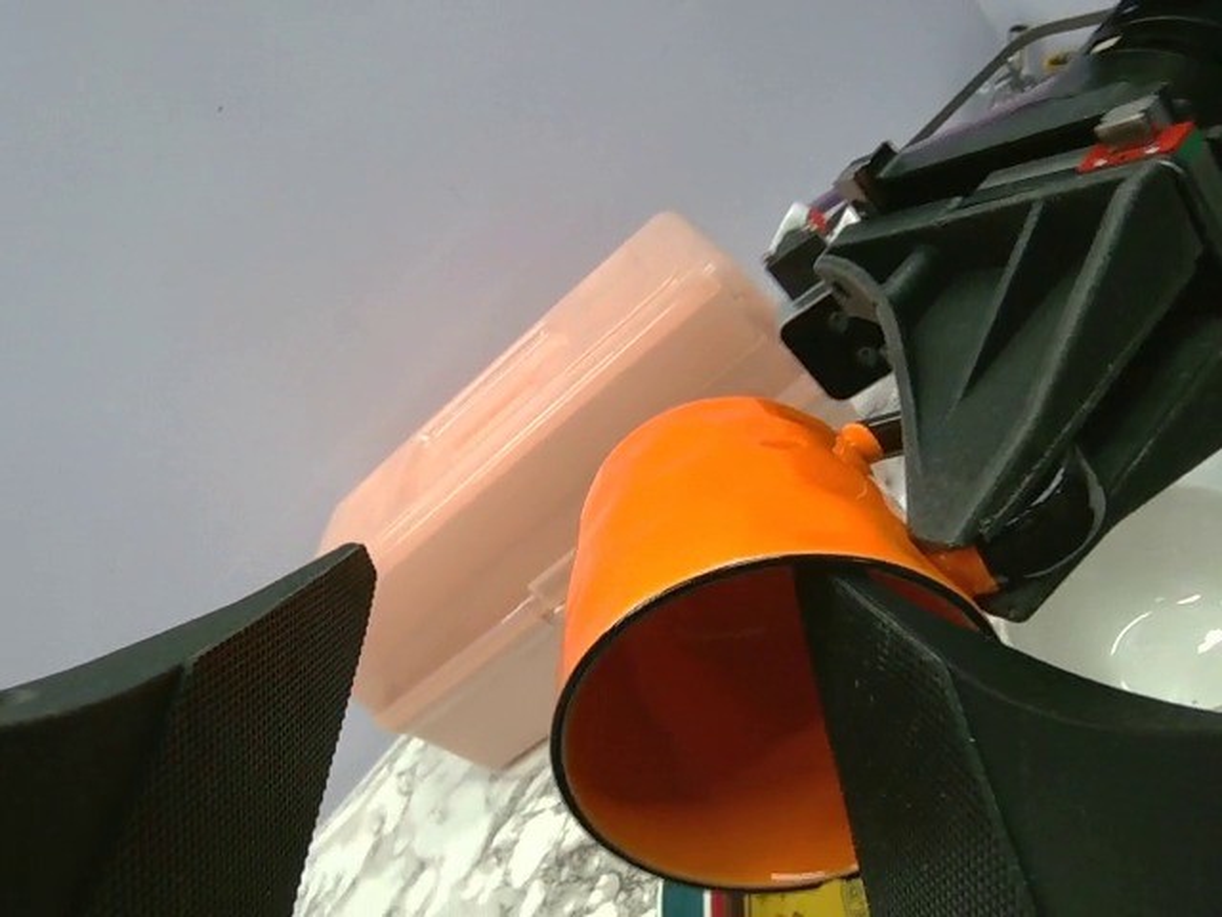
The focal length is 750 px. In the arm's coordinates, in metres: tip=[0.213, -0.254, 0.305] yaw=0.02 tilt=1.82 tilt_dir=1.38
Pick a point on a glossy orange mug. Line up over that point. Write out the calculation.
Glossy orange mug: pixel (694, 763)
Spot straight below the gripper: (750, 714)
Offset right in the picture ≈ -0.015 m
Offset up in the picture ≈ -0.008 m
Picture right, in the arm's axes = (cos(yaw), sin(yaw)) = (cos(0.02), sin(0.02)) = (1.000, 0.020)
Picture up, in the arm's axes = (-sin(yaw), cos(yaw)) = (-0.020, 1.000)
Move = offset right · picture right + offset up · picture up = -0.015 · (1.000, 0.020) + (-0.008) · (-0.020, 1.000) = (-0.015, -0.008) m
Target = tip + move = (0.213, -0.254) + (-0.015, -0.008) = (0.198, -0.262) m
Distance to move = √((-0.015)² + (-0.008)²) = 0.017 m
Lined up before the move (within 0.02 m)? 0.017 < 0.02, so yes
